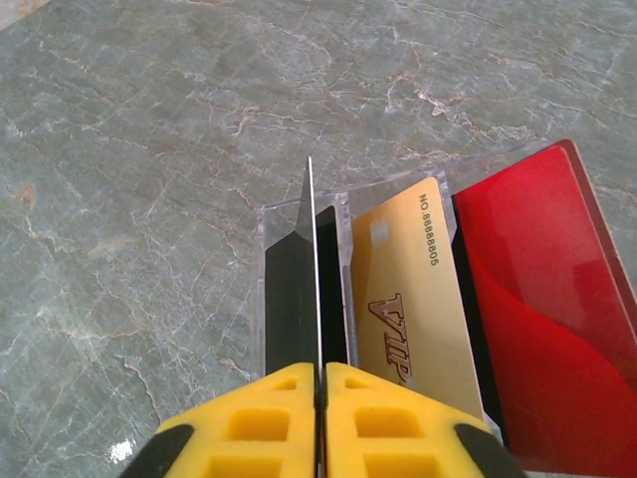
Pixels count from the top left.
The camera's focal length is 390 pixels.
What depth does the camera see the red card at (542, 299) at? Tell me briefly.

Close to 4.2 inches.

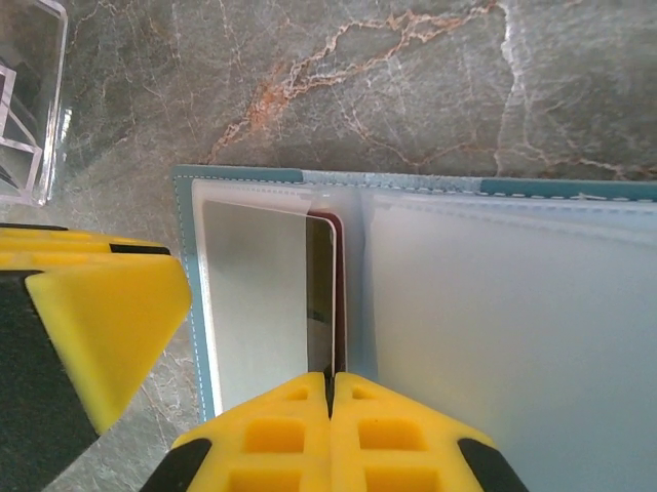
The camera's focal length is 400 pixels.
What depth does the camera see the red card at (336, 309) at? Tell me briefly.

Close to 3.9 inches.

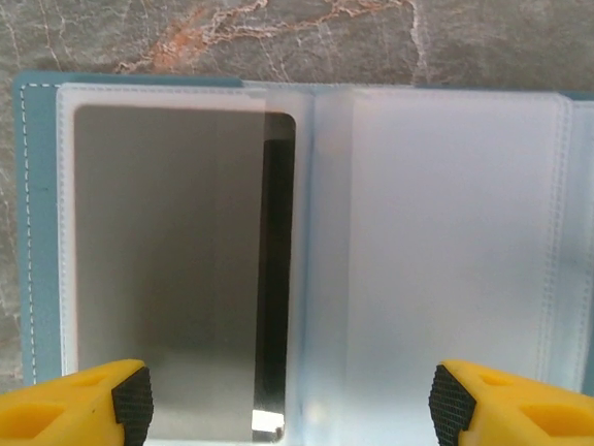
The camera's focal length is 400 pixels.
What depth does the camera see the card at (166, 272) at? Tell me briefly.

Close to 4.0 inches.

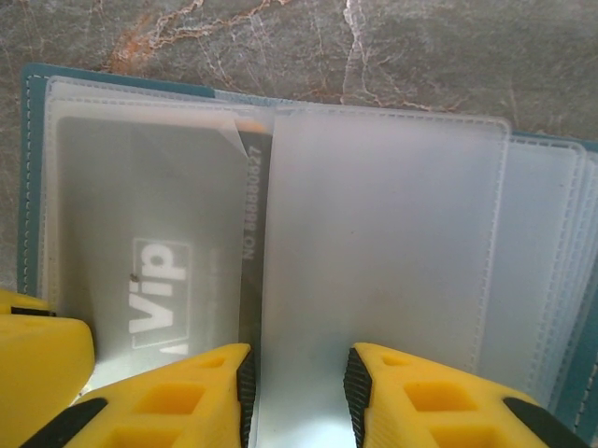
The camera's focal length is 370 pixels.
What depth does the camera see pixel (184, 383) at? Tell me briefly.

Close to 2.7 inches.

